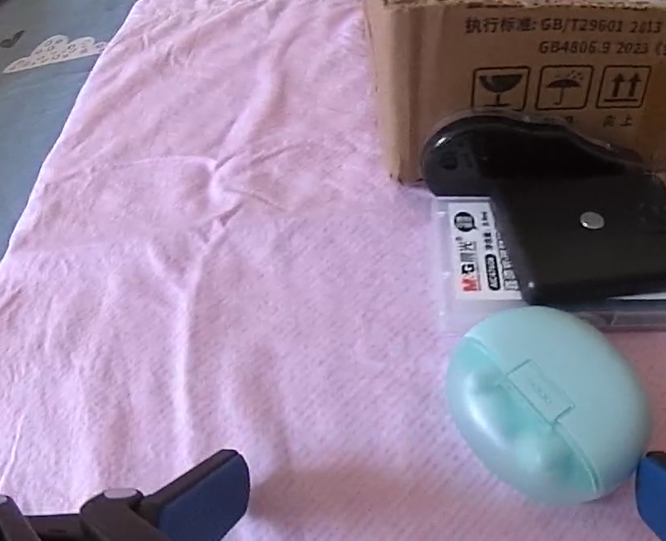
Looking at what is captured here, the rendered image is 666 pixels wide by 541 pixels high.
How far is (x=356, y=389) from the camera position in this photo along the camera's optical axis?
172 mm

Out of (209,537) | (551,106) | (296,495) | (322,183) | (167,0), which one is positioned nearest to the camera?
(209,537)

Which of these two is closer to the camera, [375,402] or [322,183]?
[375,402]

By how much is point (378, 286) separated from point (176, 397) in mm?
75

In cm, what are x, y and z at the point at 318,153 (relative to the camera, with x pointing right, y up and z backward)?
(-0.7, 4.9, -24.8)

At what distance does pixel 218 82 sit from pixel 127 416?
189 millimetres

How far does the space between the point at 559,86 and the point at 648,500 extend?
0.142 meters

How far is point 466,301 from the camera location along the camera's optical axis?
17.7cm

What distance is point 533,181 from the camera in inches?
7.75

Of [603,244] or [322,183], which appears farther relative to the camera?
[322,183]

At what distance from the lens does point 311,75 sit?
295 mm

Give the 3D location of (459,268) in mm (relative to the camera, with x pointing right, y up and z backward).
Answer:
(40, 1, -185)

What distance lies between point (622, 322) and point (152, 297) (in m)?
0.158

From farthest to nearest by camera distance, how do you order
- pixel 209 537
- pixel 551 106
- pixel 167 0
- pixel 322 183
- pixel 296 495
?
pixel 167 0 > pixel 322 183 > pixel 551 106 > pixel 296 495 > pixel 209 537

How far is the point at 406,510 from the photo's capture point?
0.145m

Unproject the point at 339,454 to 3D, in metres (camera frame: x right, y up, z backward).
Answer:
(0.001, -0.050, -0.159)

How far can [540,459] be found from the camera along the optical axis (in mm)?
128

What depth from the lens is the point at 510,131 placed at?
0.192 metres

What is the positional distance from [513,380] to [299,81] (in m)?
0.204

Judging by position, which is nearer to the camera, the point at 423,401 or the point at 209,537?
the point at 209,537

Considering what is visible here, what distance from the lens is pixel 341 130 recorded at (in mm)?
258

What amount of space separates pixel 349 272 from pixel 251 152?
8.2 cm

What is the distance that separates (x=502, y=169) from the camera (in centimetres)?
20.1
